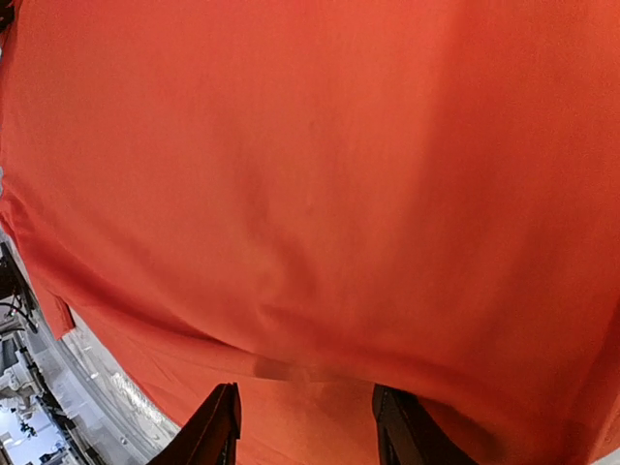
1. How far is the spot at x=117, y=349 from where the picture was taken?
It's about 200 millimeters away.
2. Say the depth of the spot at x=136, y=133.
About 129 millimeters.
3. depth from camera for the spot at x=441, y=348
Depth: 82 millimeters.
4. Guess how far the spot at x=269, y=113 is from the lens.
It's roughly 91 millimeters from the lens.
5. What's the depth of the spot at x=348, y=292 in this frame?
Somewhere near 93 millimeters.
